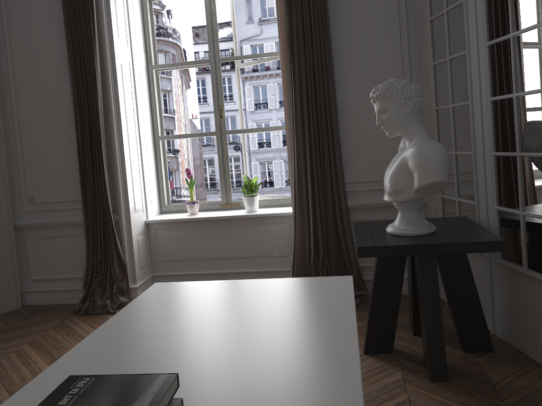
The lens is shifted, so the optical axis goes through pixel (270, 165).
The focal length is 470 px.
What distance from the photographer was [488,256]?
9.83 feet

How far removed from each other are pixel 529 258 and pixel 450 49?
1.49 m

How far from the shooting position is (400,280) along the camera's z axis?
2.83 m

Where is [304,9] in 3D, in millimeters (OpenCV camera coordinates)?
(271, -1254, 3772)

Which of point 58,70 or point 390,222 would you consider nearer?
point 390,222

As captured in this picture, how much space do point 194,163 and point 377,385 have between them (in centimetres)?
560

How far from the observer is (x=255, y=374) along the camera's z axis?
4.01 ft

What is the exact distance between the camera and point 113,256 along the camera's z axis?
163 inches

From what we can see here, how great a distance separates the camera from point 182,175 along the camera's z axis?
7675 millimetres

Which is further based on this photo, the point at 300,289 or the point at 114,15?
the point at 114,15

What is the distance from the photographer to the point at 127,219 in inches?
167

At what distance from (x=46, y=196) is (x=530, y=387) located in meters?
4.03

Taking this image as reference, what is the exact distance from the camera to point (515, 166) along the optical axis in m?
2.68

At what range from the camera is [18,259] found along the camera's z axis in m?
4.44

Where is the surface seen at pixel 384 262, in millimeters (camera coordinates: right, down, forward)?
(689, 591, 2837)

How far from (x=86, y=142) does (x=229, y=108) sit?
3.67m

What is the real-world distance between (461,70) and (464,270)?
1323mm

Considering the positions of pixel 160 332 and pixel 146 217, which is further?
pixel 146 217

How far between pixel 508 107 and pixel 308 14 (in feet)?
5.86

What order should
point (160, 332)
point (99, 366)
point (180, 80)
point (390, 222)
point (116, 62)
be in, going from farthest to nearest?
1. point (180, 80)
2. point (116, 62)
3. point (390, 222)
4. point (160, 332)
5. point (99, 366)

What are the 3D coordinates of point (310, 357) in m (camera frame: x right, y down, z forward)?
(0.11, 0.53, 1.29)

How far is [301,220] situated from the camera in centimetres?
391

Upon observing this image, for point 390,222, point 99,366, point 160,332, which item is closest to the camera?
point 99,366
